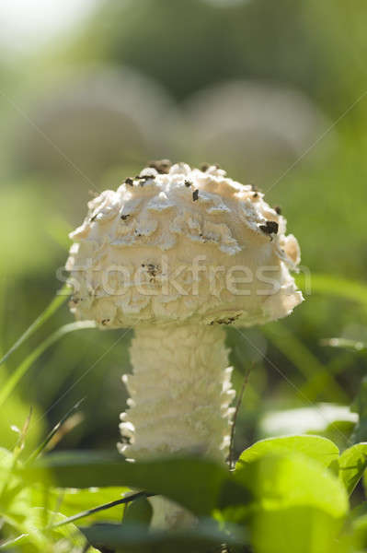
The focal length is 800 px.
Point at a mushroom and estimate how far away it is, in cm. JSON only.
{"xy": [182, 296], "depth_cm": 27.5}
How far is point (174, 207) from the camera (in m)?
0.279
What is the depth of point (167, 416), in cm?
29.8
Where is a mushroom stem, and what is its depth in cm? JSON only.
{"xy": [177, 394], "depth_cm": 29.6}
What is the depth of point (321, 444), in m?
0.251
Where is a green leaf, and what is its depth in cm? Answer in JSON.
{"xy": [141, 476], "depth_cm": 21.7}
